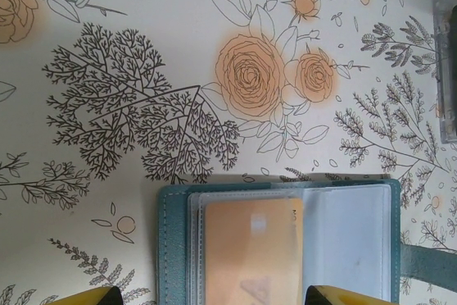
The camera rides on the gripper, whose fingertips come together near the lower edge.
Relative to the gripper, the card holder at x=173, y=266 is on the left.
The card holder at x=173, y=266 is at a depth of 5 inches.
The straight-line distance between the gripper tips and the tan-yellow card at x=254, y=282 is 2 inches.
